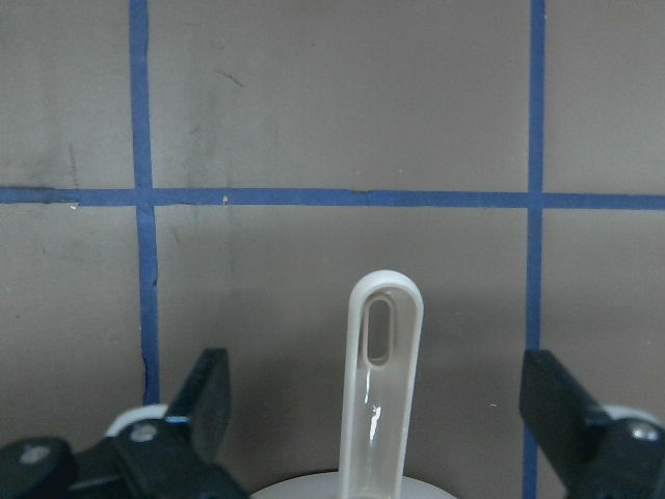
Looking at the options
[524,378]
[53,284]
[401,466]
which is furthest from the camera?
[401,466]

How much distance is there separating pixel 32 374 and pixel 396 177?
0.239 metres

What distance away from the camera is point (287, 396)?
0.949 ft

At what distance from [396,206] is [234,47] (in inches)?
5.20

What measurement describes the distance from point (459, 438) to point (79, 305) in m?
0.242

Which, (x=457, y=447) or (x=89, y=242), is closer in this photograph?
(x=89, y=242)

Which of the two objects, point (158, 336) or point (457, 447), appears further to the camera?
point (457, 447)

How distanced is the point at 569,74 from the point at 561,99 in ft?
0.054

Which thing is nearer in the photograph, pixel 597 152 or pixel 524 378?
pixel 524 378

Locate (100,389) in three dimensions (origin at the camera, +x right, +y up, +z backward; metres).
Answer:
(-0.137, -0.082, -0.277)

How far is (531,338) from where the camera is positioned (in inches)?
11.96

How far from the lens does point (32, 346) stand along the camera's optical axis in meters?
0.272

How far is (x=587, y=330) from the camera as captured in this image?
30.7 cm

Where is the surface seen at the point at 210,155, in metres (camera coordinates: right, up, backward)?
(-0.073, 0.053, -0.278)

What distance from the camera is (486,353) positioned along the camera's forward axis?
0.988 ft

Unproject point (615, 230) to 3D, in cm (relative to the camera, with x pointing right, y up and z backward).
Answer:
(17.7, 1.1, -30.5)

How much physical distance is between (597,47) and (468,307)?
0.182m

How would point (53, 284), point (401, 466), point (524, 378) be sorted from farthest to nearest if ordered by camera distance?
point (401, 466), point (53, 284), point (524, 378)

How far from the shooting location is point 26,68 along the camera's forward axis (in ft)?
0.875

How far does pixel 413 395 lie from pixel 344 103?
0.598ft

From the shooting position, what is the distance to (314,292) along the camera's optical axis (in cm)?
28.8

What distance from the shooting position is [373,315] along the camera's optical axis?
293 millimetres

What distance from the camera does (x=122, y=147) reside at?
27.3 centimetres
